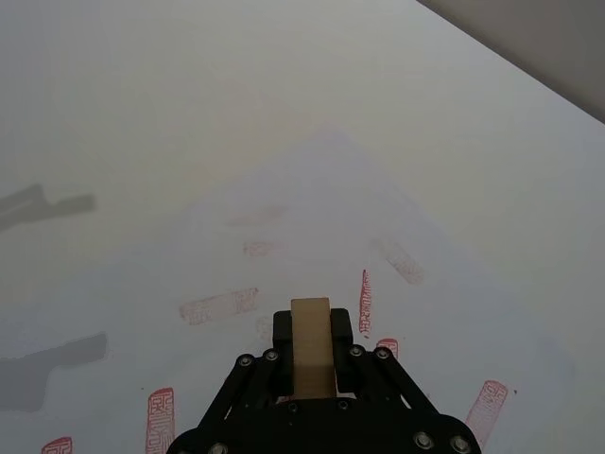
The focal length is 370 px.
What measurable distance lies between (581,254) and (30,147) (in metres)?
0.349

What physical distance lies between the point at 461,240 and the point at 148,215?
0.616 feet

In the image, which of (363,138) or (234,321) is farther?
(363,138)

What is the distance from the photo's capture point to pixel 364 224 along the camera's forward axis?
0.739 ft

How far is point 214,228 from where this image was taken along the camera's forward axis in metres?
0.218

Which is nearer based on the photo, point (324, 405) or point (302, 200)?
point (324, 405)

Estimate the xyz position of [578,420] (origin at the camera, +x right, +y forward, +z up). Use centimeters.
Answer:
(14.0, 18.7, -9.8)

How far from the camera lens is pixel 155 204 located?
0.222 metres

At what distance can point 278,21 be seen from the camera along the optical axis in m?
0.296

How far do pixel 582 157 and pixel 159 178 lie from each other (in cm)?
28.4

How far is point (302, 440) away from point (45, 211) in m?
0.199

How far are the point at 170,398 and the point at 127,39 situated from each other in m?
0.254

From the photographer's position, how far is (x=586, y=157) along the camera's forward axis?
255 millimetres

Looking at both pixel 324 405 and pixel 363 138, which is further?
pixel 363 138

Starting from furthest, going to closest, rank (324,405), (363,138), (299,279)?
(363,138) > (299,279) > (324,405)

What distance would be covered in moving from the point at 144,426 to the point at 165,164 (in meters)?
0.147

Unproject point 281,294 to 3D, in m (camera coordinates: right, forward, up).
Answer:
(-0.011, 0.204, -0.037)

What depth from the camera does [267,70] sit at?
27.2 cm

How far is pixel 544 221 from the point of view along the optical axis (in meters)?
0.232

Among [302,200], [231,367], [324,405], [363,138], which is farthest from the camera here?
[363,138]

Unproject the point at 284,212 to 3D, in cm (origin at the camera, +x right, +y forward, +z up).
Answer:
(-1.0, 22.5, 0.9)

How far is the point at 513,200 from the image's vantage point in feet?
0.780

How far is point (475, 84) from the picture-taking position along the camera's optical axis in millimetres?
279
